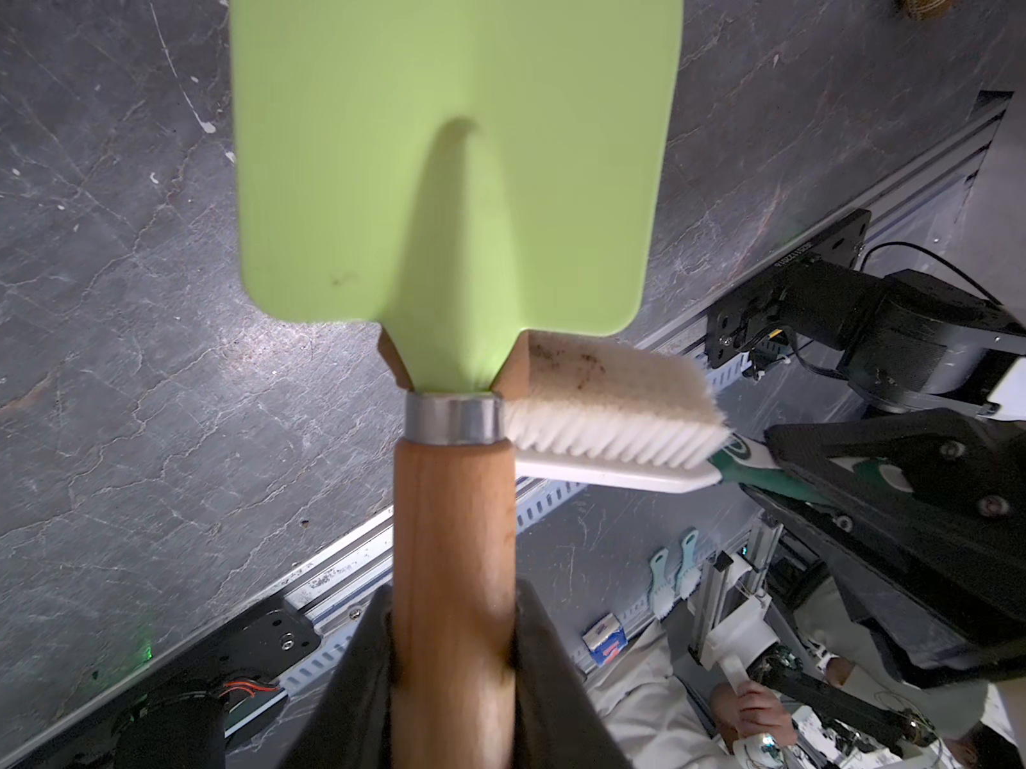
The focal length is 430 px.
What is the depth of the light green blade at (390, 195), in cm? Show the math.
Physical size: about 7.0 cm
Edge pixels: (238, 195), (655, 195)
Size in pixels = 655 - 238 = 417 px
Distance from the camera = focal length * physical size / size in pixels = 430 * 7.0 / 417 = 7.2 cm
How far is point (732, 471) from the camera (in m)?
0.132
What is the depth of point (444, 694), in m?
0.066
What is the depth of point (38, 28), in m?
0.139
